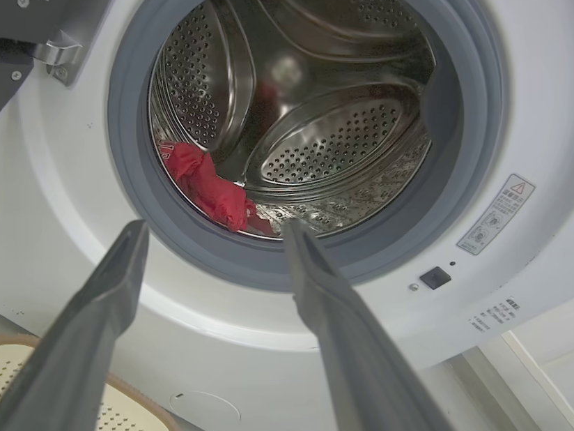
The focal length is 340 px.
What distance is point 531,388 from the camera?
1799 millimetres

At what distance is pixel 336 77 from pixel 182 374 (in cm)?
57.2

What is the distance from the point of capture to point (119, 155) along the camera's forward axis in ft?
1.05

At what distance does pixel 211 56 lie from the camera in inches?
25.10

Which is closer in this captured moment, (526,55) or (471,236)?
(526,55)

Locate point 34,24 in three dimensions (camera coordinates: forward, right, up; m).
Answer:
(0.206, -0.174, 0.133)

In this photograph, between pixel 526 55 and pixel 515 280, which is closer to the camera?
pixel 526 55

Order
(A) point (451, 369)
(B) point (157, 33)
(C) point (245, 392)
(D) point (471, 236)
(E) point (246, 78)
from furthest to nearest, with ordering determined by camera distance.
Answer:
(A) point (451, 369)
(E) point (246, 78)
(C) point (245, 392)
(D) point (471, 236)
(B) point (157, 33)

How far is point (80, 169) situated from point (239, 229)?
0.21m

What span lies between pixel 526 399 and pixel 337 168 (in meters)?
1.76

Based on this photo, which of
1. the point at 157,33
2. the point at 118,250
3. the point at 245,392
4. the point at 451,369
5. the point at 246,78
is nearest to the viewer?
the point at 118,250

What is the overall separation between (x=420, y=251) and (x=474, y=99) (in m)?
0.15

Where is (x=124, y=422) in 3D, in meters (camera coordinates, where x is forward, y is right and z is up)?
(0.420, -0.211, -0.272)

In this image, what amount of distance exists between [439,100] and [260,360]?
36.1 centimetres

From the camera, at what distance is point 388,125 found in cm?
72.8

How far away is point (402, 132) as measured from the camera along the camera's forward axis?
28.86 inches

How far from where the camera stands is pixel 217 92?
2.201 feet

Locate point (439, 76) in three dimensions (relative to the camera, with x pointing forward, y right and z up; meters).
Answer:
(0.329, 0.133, 0.124)

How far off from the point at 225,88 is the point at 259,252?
388 mm

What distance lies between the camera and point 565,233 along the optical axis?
33.9 cm

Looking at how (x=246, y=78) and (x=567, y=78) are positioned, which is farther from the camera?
(x=246, y=78)

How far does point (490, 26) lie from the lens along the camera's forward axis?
0.881 feet

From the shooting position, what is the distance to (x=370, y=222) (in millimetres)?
420
